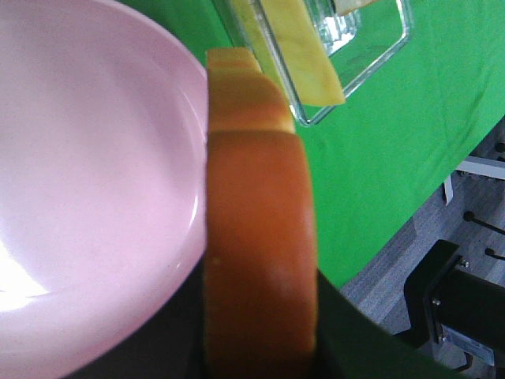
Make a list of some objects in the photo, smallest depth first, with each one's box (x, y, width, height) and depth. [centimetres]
- pink bowl: [0, 0, 207, 379]; 22.0 cm
- yellow sponge: [231, 0, 114, 106]; 22.6 cm
- clear plastic container: [214, 0, 199, 126]; 33.4 cm

